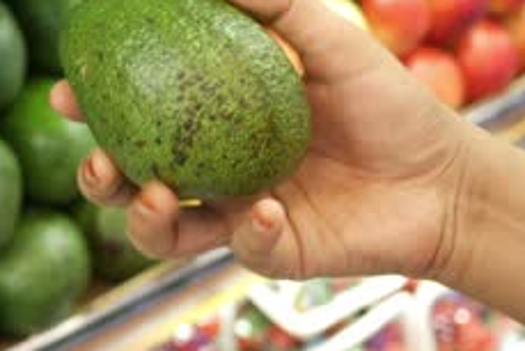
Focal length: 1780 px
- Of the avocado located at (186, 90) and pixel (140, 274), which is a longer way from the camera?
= pixel (140, 274)
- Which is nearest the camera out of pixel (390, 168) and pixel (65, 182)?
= pixel (390, 168)
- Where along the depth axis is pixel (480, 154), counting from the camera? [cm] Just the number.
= 79.1
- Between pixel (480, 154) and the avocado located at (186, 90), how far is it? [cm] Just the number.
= 17.3
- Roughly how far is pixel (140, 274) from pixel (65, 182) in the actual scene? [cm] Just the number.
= 8.1
